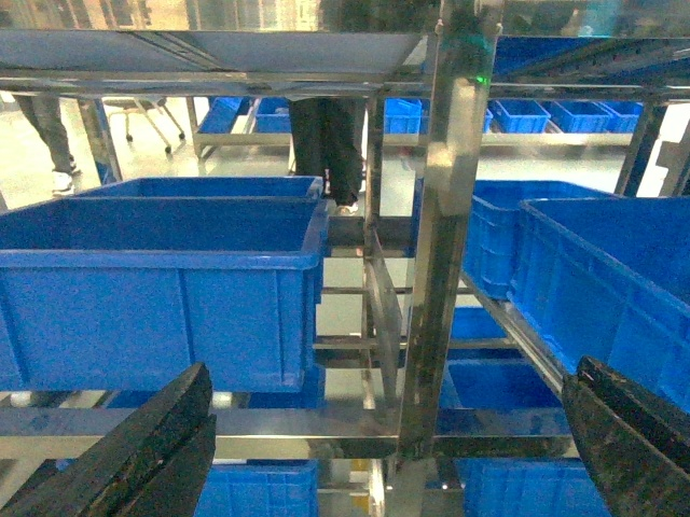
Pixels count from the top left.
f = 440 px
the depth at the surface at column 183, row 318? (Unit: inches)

About 18.0 inches.

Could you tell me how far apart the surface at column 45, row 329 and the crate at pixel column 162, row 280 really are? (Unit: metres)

About 0.150 metres.

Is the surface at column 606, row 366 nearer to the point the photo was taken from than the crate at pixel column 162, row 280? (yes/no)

Yes.

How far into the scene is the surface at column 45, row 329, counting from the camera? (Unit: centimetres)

About 47.0 centimetres.

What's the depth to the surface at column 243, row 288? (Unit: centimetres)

About 45.0 centimetres.

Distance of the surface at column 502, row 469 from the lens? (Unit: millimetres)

About 713 millimetres.

